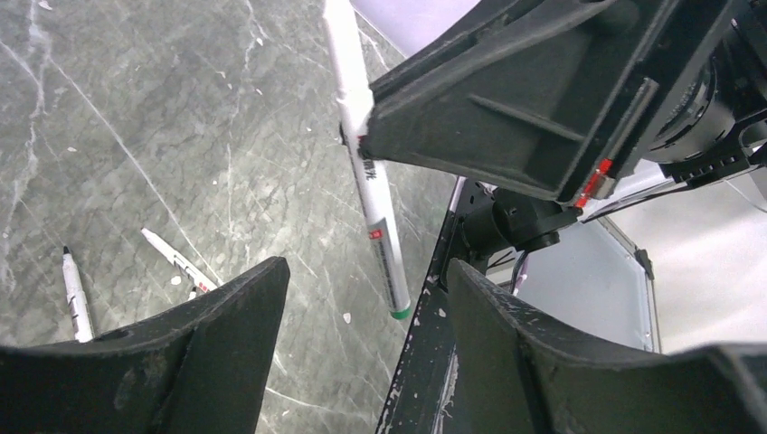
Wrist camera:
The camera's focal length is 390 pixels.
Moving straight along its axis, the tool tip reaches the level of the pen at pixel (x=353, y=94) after 0.5 in.
